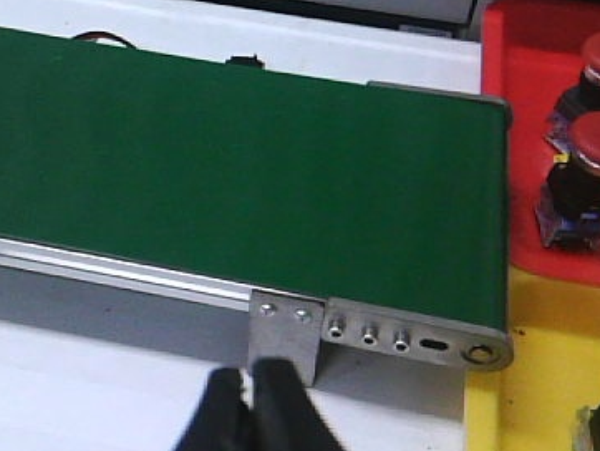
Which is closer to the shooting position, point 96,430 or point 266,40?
point 96,430

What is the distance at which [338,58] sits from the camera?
0.580m

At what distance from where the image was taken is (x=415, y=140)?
42.5cm

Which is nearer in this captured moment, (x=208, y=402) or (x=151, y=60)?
(x=208, y=402)

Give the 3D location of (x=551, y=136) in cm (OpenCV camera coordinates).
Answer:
(15.7, -5.6, 52.7)

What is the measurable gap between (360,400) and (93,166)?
0.174m

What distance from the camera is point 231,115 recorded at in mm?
428

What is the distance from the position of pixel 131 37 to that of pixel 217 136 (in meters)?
0.204

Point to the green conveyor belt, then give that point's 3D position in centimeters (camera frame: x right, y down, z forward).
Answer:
[100,151], at (-10.1, -3.7, 40.5)

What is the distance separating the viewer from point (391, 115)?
0.436 m

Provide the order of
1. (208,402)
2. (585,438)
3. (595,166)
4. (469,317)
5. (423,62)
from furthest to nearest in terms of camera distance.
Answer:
(423,62), (595,166), (585,438), (469,317), (208,402)

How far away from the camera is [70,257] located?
1.193 ft

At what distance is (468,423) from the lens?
1.222 ft

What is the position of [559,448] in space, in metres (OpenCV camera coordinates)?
(0.119, 0.103, 0.392)

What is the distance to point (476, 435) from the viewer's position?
0.369 metres

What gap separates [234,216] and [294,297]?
52 mm

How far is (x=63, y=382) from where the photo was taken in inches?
15.67

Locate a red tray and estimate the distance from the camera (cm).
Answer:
[514,50], 59.4 cm

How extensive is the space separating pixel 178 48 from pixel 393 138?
0.219 m
